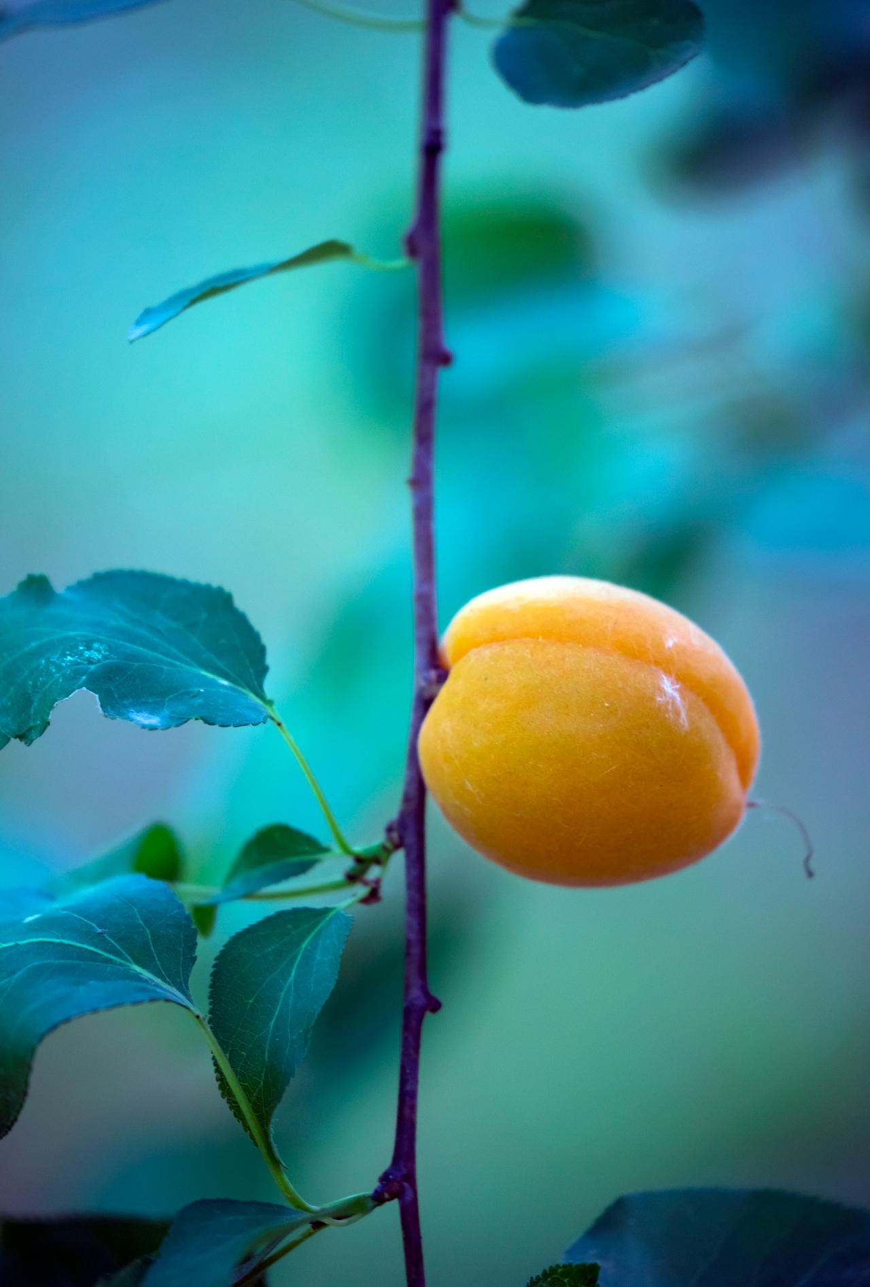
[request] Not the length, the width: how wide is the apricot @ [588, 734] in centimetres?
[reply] 4.0cm
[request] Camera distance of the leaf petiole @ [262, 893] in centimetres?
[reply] 19.3cm
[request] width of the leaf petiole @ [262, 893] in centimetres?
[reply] 0.2cm
